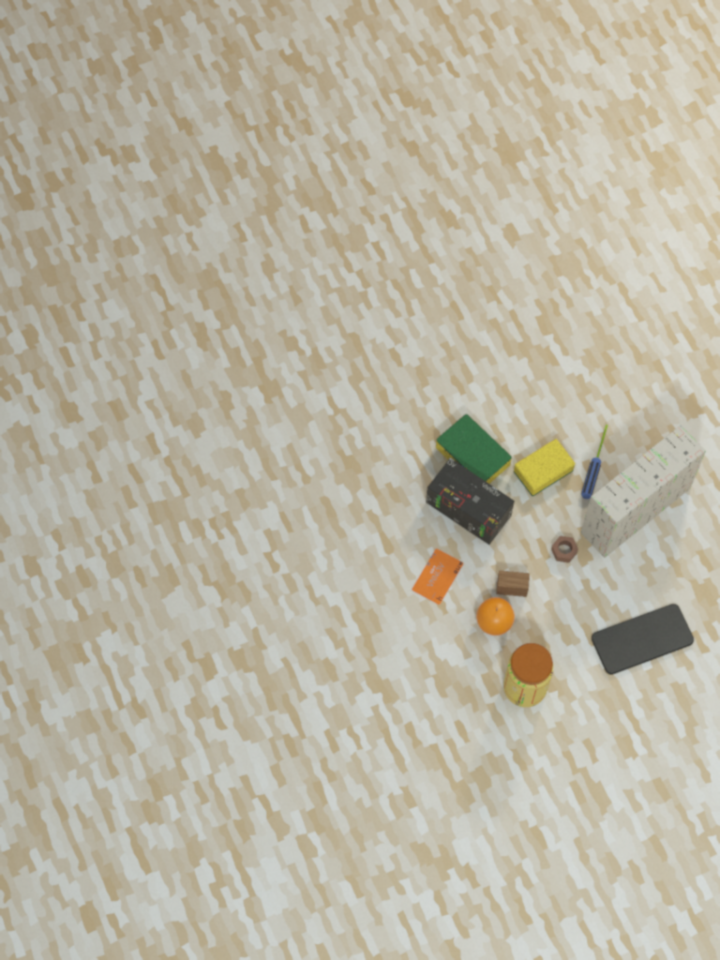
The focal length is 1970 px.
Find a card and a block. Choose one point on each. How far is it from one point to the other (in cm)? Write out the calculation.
Card: pixel (437, 577), depth ≈ 327.9 cm
Block: pixel (513, 583), depth ≈ 323.3 cm
Gap across the image ≈ 12.3 cm
Depth gap = 327.9 - 323.3 = 4.6 cm
Total distance = √(gap across the image² + depth gap²) = √(12.3² + 4.6²) = 13.1 cm
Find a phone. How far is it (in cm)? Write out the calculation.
Location: (642, 638)
Opposite edges: (598, 655), (686, 622)
Apparent size = √((686 - 598)² + (655 - 622)²) = 94 px
Physical size ≈ 15.7 cm
Distance from the camera = focal length × physical size / apparent size = 1970 × 15.7 / 94 = 329.0 cm
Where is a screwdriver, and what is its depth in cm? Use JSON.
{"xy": [592, 472], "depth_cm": 333.7}
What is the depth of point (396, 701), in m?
3.195
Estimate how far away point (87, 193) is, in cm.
356.7
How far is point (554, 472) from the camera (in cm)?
332.2
